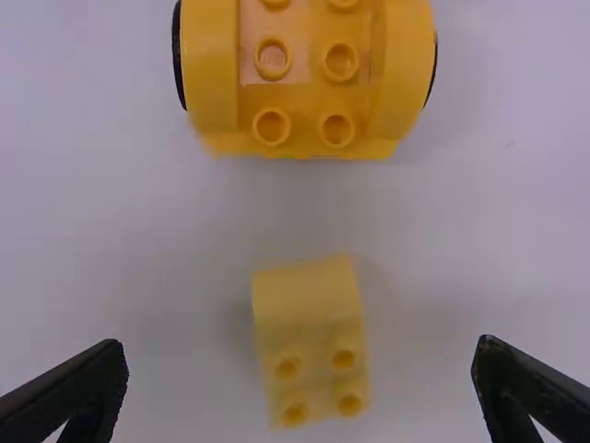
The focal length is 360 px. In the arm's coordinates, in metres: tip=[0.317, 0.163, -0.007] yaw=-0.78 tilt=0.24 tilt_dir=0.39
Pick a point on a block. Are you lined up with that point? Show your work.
Block: pixel (306, 304)
Spot straight below the gripper: (296, 341)
Gap right in the picture ~ 0.002 m
Gap up in the picture ~ 0.011 m
Picture right, in the arm's axes = (cos(yaw), sin(yaw)) = (cos(-0.78), sin(-0.78)) = (0.711, -0.703)
Picture up, in the arm's axes = (-sin(yaw), cos(yaw)) = (0.703, 0.711)
Move = gap right * picture right + gap up * picture up = 0.002 * (0.711, -0.703) + 0.011 * (0.703, 0.711) = (0.009, 0.006) m
Goal = tip + move = (0.317, 0.163) + (0.009, 0.006) = (0.326, 0.169) m
Distance to move = sqrt(0.009**2 + 0.006**2) = 0.011 m
Lined up (within 0.02 m)? 0.011 < 0.02, so yes
